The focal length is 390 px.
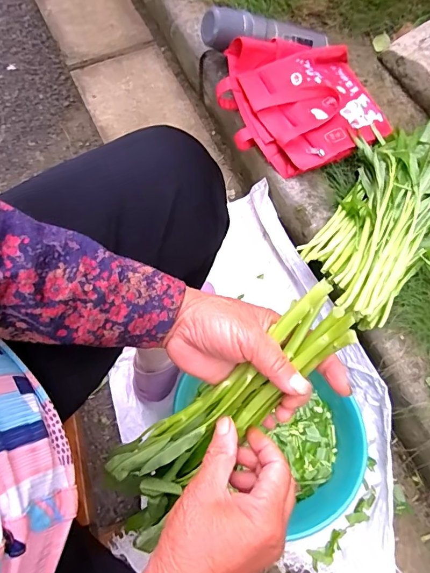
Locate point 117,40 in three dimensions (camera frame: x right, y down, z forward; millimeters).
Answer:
(-253, -643, 1030)

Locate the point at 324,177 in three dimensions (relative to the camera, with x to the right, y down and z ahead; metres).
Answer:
(0.208, -0.206, 0.748)

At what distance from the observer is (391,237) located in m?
0.62

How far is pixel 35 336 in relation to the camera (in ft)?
0.96

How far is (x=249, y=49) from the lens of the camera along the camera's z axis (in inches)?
29.72

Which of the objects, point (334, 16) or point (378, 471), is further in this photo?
point (334, 16)

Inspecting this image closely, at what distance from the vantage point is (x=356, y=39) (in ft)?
3.17

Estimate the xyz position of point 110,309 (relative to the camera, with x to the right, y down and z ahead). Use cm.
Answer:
(-7.5, 1.7, 28.4)

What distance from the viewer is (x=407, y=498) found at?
2.325ft

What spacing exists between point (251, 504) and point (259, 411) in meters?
0.07

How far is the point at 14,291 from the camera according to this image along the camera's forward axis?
26.2 cm

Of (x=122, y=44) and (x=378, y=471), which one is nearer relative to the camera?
(x=378, y=471)

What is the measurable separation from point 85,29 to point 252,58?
0.55 metres

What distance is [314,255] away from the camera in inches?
27.10

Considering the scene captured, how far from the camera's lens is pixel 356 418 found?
0.68m

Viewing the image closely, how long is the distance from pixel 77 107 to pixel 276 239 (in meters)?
0.58

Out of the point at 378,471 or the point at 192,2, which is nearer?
the point at 378,471

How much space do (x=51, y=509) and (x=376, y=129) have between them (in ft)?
2.68

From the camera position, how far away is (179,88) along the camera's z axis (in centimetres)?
97.6

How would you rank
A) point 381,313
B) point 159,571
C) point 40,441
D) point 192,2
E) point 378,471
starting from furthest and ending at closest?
point 192,2 → point 378,471 → point 381,313 → point 40,441 → point 159,571

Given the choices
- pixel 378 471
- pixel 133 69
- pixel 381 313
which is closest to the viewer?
pixel 381 313

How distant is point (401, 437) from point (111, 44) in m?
1.12

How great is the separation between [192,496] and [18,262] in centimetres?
19.4
